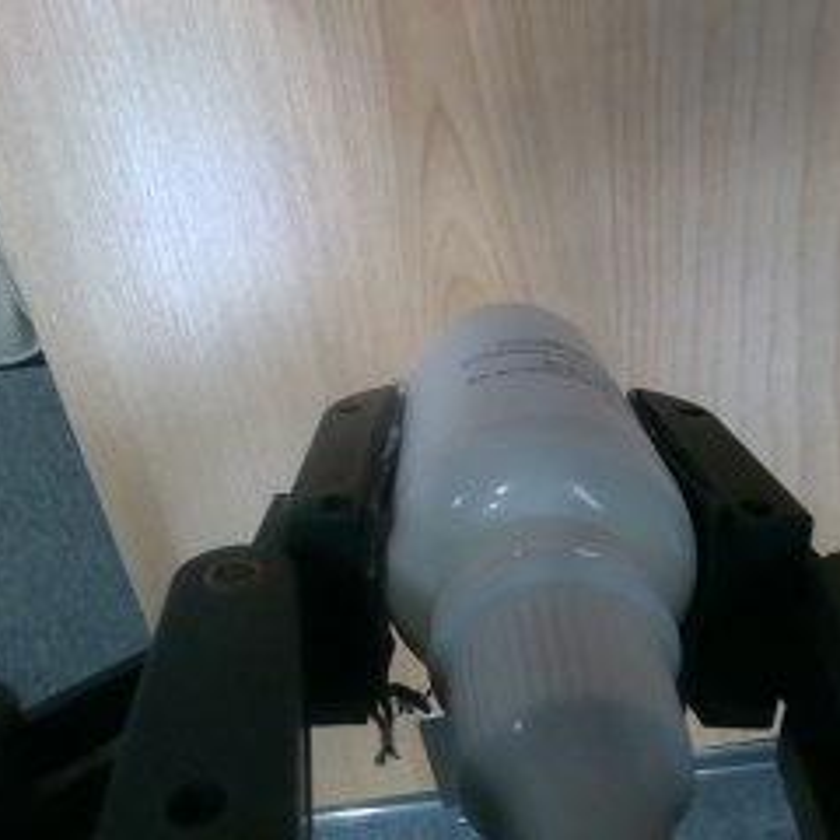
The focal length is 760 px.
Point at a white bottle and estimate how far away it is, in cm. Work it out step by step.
Position in the image: (544, 537)
Edges: (390, 572), (691, 572)
Span in the image = 691 - 390 = 301 px
True span: about 3.0 cm
Distance = focal length * true span / span in the image = 760 * 3.0 / 301 = 7.6 cm
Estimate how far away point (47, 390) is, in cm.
84.9
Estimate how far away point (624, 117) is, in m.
0.21
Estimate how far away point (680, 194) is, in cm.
21.4
